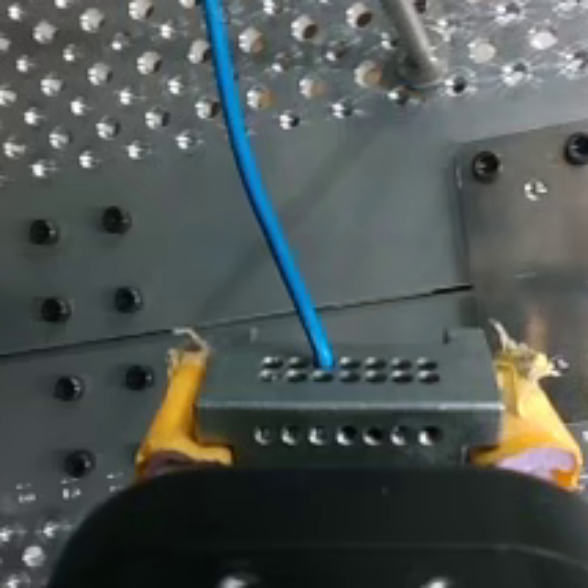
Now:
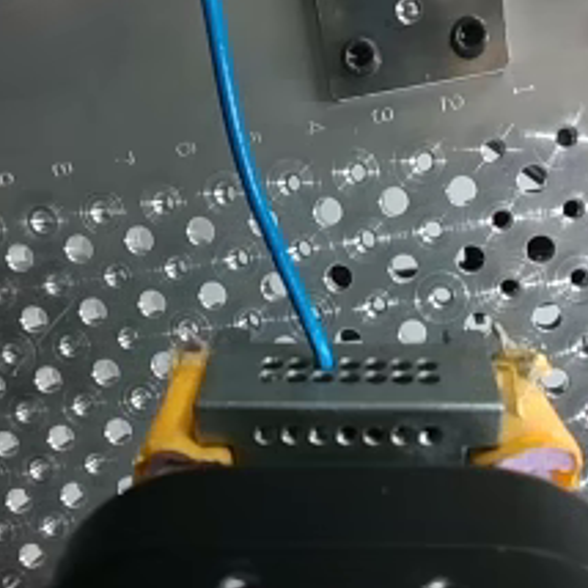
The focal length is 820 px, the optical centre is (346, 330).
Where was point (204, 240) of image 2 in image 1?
hidden
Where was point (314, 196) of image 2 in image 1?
hidden
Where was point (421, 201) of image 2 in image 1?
hidden
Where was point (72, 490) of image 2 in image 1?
out of view
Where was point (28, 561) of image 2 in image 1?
out of view
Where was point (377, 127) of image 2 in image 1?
hidden
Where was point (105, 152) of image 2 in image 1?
hidden
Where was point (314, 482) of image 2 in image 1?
on the gripper
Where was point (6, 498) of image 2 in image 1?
out of view
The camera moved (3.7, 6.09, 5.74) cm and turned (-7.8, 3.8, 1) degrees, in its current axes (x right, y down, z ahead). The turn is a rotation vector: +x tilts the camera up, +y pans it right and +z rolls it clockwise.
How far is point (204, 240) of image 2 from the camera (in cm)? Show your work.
In image 1: hidden, so can't triangulate
Depth by eye: about 25.4 cm
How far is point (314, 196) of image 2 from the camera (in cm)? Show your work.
In image 1: hidden, so can't triangulate
Depth by eye: about 24.7 cm
